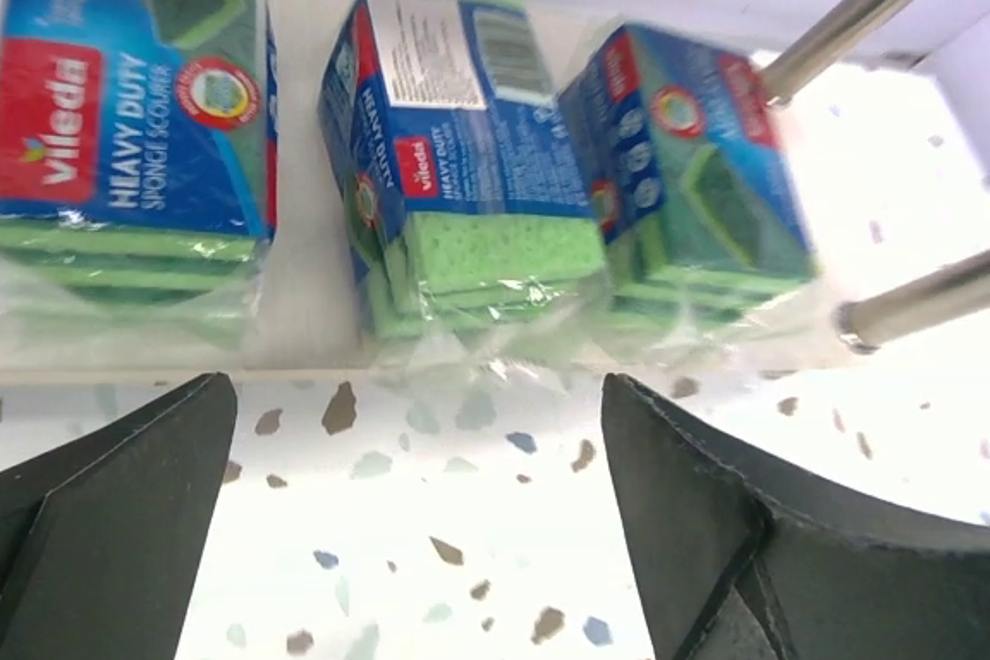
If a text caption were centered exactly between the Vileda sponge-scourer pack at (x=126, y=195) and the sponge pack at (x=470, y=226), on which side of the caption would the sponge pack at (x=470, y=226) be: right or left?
right
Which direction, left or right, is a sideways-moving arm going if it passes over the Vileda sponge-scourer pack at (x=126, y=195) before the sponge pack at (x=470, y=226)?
right
